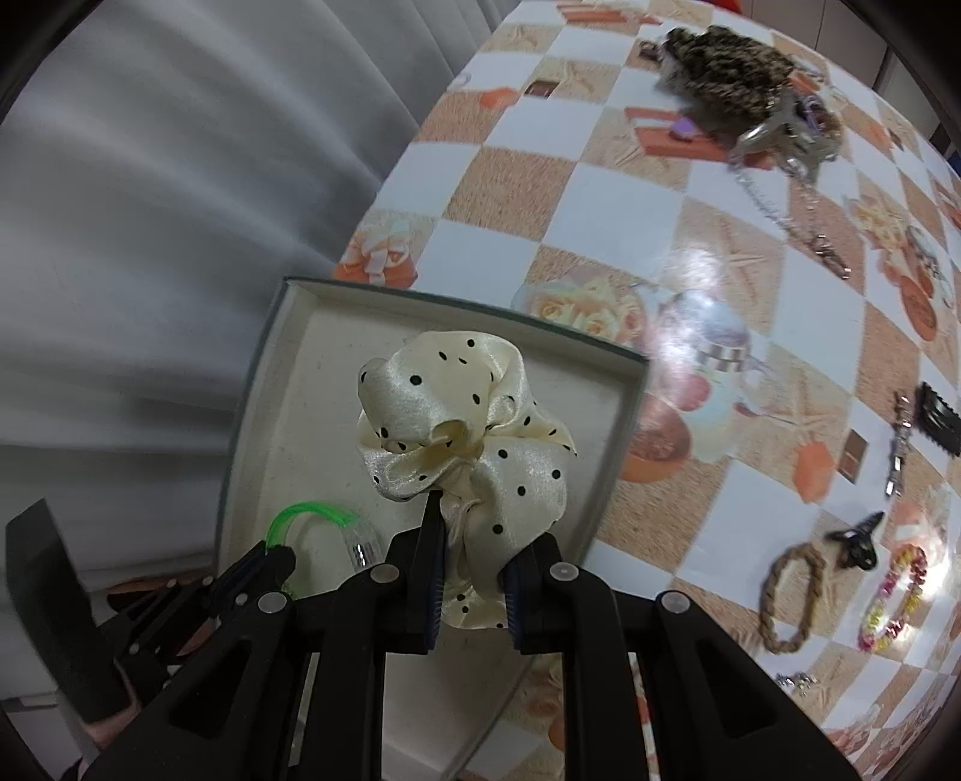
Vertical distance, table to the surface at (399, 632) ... 11.3 cm
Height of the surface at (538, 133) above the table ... 0.0 cm
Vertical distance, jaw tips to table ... 5.0 cm
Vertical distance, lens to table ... 17.5 cm
